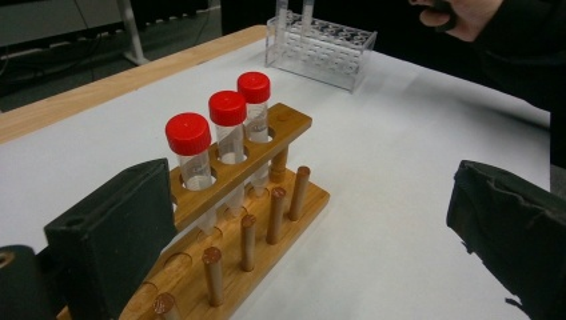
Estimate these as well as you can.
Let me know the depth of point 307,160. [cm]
32.8 cm
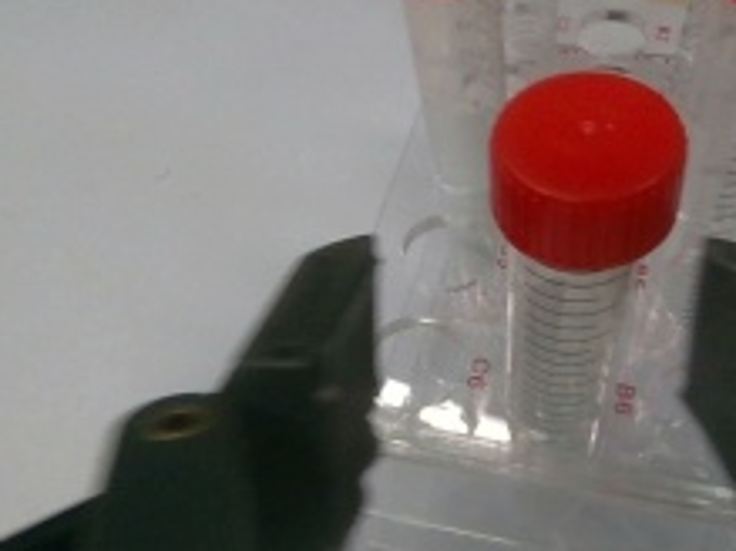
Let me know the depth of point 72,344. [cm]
23.0 cm
